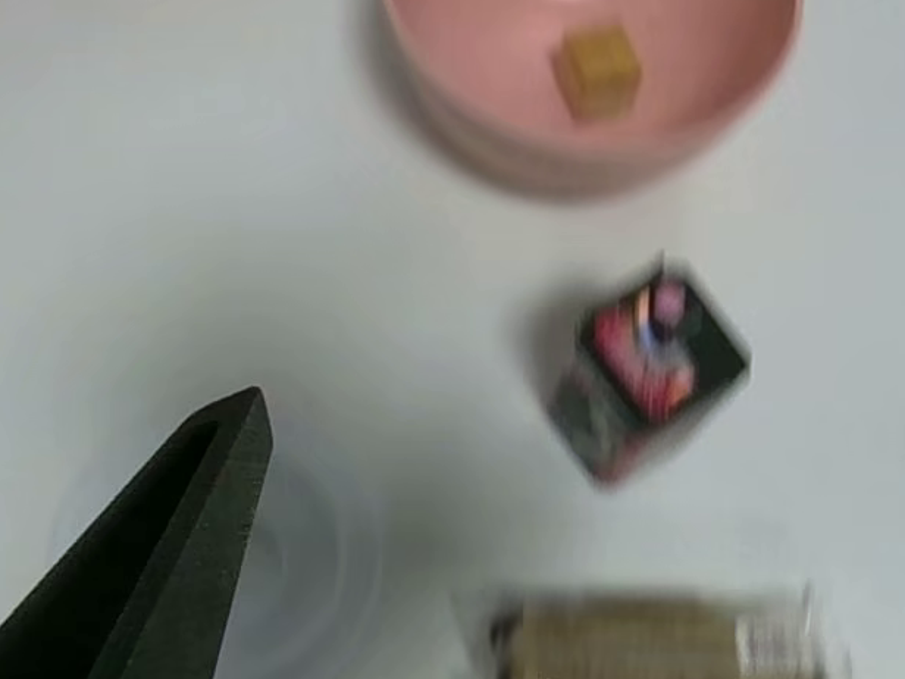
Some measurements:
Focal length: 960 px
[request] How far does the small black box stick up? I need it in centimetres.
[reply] 8.2 cm
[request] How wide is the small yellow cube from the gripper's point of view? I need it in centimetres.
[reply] 3.4 cm
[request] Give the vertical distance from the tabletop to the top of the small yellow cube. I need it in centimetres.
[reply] 2.4 cm
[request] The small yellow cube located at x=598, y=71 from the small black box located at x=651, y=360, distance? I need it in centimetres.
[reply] 16.1 cm
